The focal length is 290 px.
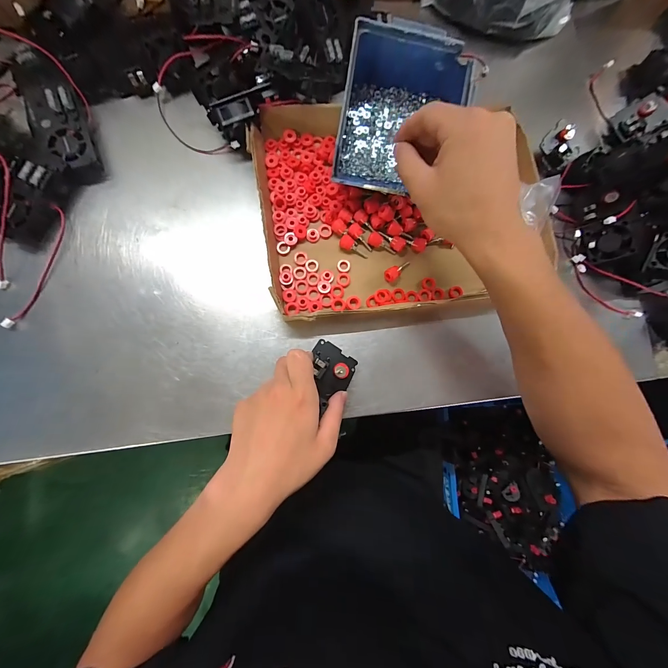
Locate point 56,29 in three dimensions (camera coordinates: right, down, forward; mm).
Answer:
(-290, -318, 300)

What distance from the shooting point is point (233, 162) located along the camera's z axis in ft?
1.113

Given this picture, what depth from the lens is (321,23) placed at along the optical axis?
333 millimetres

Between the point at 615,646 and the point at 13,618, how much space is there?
5.420 ft

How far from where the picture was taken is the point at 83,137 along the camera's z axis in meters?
0.304

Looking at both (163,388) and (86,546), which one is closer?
(163,388)

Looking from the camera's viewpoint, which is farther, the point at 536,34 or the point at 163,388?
the point at 536,34

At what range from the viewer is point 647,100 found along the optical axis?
0.369 meters

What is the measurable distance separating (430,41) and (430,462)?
20.71 inches

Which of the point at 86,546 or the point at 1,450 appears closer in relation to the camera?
the point at 1,450

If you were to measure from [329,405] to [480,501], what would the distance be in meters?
0.824

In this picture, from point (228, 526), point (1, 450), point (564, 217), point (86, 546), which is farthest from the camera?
point (86, 546)

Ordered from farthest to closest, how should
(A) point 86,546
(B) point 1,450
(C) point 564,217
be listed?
(A) point 86,546 → (C) point 564,217 → (B) point 1,450

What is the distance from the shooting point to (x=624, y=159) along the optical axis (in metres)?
0.310

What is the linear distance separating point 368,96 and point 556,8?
0.999 feet

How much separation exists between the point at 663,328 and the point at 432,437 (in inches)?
13.38

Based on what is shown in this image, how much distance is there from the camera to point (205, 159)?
32.9 cm

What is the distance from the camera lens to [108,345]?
30.6 centimetres

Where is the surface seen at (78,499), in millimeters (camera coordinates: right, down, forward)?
(-915, 593, 1026)

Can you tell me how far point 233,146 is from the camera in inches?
13.10

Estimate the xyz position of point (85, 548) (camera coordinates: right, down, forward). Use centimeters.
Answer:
(-89.6, 77.4, 103.4)

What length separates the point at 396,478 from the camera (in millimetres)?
401

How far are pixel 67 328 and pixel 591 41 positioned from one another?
38.65 inches
